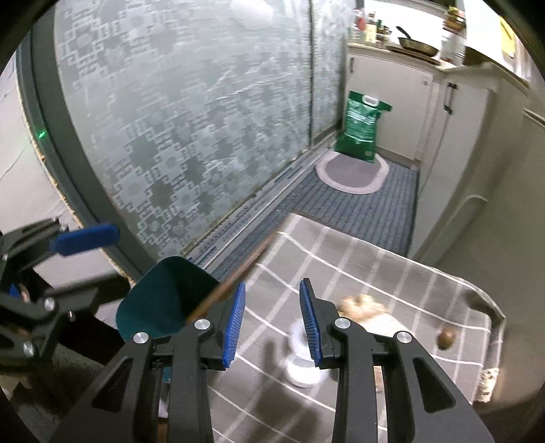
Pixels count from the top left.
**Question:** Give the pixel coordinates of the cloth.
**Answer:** (x=391, y=272)

